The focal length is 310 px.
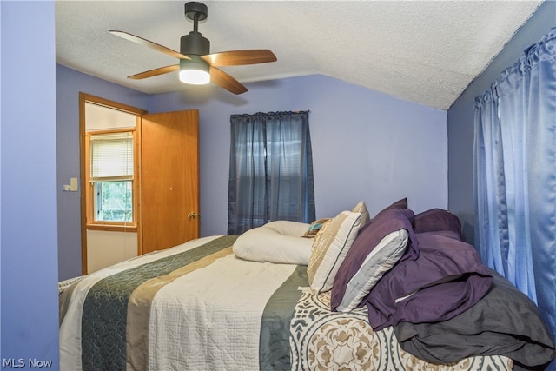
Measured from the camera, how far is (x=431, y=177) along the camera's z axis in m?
3.19

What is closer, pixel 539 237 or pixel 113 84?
pixel 539 237

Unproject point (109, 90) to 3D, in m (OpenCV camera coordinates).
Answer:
(-1.96, -1.10, 3.57)

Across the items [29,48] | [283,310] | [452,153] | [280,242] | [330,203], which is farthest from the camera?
[330,203]

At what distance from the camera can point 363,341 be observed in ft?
4.06

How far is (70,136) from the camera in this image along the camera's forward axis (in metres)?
3.14

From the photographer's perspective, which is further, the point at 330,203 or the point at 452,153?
the point at 330,203

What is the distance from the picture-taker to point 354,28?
1.96 m

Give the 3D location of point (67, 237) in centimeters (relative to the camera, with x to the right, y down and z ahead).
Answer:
(-213, 53, 311)

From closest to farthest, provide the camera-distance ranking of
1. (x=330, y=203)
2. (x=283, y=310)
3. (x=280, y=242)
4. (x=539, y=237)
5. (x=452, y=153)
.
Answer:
(x=539, y=237), (x=283, y=310), (x=280, y=242), (x=452, y=153), (x=330, y=203)

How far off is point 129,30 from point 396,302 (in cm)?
258

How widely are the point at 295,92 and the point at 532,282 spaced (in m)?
2.87

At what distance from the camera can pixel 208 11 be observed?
6.84ft

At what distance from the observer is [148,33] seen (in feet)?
7.91

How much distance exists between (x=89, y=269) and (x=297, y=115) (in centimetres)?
409

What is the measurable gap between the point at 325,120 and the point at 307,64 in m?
0.64

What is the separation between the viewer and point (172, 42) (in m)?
2.57

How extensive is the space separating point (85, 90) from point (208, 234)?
2.11m

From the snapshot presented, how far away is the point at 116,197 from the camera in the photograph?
4824mm

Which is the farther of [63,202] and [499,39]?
[63,202]

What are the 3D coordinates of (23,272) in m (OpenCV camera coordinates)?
(-0.59, 0.20, 0.71)

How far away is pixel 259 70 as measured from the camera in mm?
3348

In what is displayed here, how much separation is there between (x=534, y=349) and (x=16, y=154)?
1.71m
